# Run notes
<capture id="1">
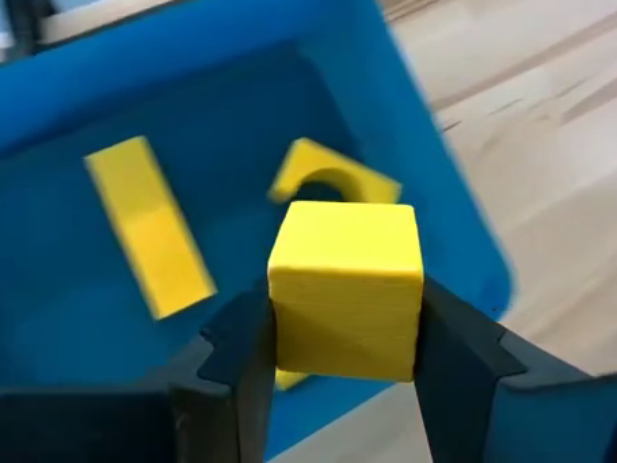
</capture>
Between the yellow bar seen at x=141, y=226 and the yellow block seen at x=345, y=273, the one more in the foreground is the yellow block.
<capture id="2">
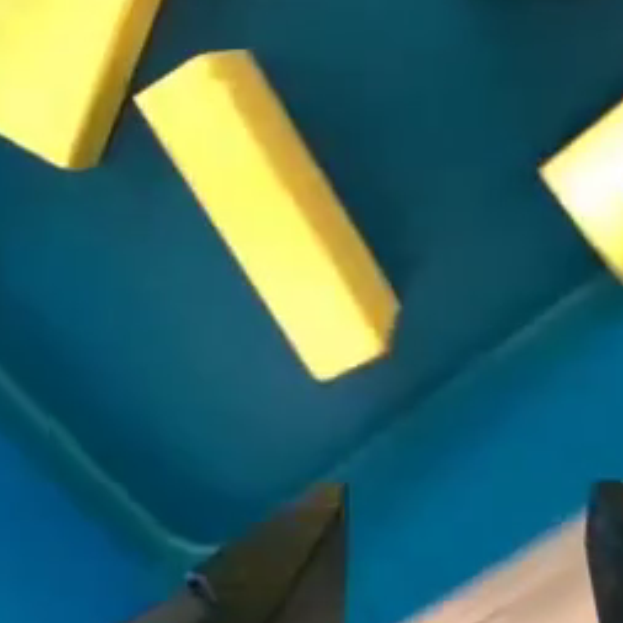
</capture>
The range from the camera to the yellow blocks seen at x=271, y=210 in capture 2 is 13.9 cm.
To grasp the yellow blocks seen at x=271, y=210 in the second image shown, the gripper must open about 2.3 cm.
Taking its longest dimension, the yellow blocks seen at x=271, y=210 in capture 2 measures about 5.9 cm.
